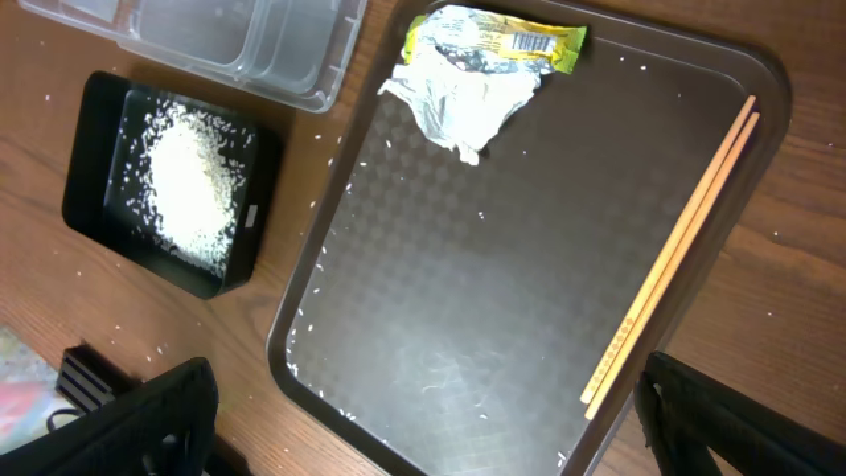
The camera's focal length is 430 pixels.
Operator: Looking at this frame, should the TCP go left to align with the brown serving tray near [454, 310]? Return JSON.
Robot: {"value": false}
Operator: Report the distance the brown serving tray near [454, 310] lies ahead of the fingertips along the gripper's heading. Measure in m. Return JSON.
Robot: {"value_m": 0.233}
